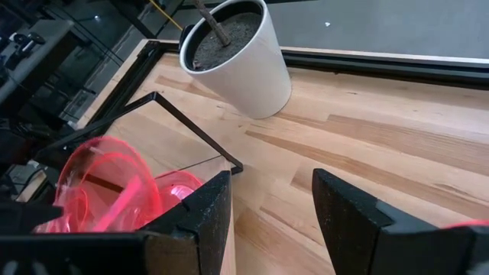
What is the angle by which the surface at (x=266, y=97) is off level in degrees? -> 83
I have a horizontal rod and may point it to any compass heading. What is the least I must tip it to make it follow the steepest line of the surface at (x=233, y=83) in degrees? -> 80
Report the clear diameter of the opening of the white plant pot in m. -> 0.121
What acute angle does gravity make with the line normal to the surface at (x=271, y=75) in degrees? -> 83
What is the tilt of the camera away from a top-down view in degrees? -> 42
